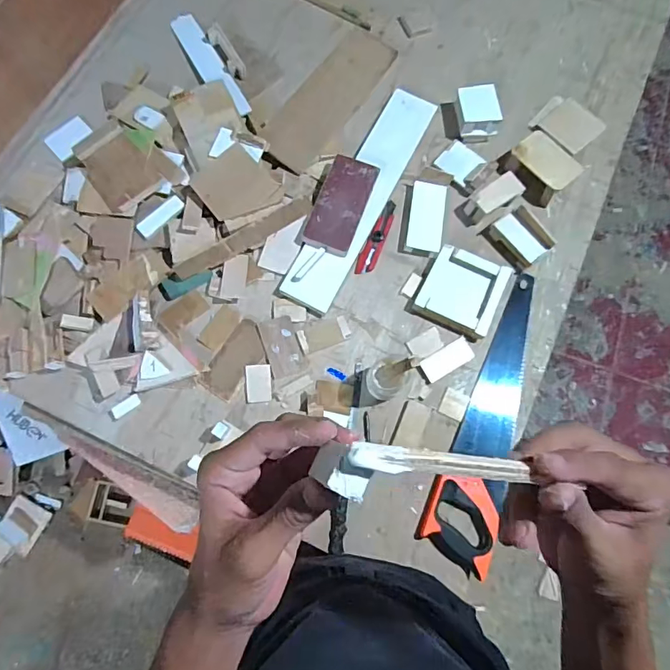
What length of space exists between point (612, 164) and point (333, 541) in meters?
0.904

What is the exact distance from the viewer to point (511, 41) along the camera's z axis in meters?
0.995

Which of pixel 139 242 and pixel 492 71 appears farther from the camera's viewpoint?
pixel 492 71

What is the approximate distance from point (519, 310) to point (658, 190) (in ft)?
3.732

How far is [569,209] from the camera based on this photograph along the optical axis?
2.951 feet

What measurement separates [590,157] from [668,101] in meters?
1.096

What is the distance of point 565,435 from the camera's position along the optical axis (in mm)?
255

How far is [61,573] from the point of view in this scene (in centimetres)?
135.2

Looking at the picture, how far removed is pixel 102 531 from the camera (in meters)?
1.384

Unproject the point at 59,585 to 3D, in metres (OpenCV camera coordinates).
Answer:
(-0.795, 0.723, 1.346)

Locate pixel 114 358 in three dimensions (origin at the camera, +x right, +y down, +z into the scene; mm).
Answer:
(-368, 40, 775)

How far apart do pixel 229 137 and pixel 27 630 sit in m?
1.446

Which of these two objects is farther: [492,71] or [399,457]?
[492,71]

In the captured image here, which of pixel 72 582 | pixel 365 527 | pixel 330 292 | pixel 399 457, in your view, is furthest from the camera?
pixel 72 582

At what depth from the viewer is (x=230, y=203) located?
835 mm

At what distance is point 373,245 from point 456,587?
600 millimetres

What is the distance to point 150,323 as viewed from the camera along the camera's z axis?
0.758 metres

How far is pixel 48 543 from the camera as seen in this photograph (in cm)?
136.1

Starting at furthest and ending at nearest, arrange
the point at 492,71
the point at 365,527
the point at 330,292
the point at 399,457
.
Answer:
the point at 492,71, the point at 330,292, the point at 365,527, the point at 399,457

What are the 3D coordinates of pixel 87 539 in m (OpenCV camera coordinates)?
(-0.732, 0.605, 1.376)

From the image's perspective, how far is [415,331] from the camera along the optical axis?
32.90 inches

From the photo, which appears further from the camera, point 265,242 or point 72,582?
point 72,582

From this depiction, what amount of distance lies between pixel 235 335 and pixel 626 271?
4.347 feet
